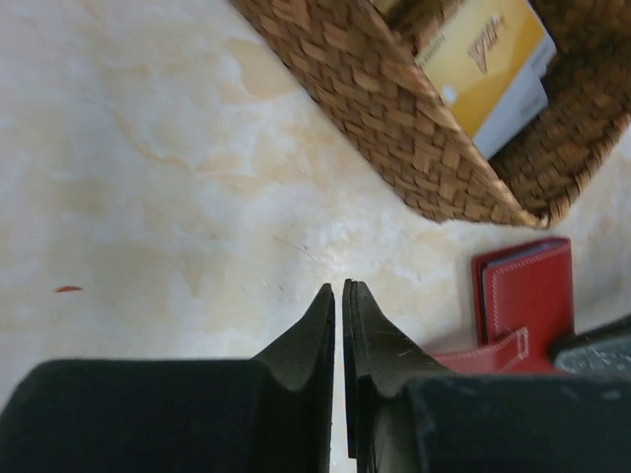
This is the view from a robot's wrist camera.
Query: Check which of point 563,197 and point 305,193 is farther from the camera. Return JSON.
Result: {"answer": "point 305,193"}
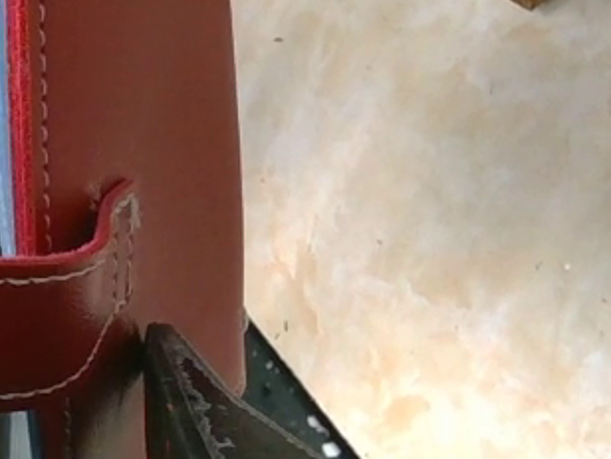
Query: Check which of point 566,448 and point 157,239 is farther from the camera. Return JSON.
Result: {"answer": "point 566,448"}
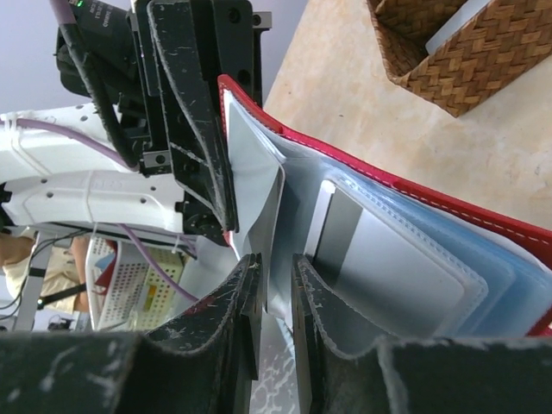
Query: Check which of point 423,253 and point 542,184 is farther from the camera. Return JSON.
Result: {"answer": "point 542,184"}
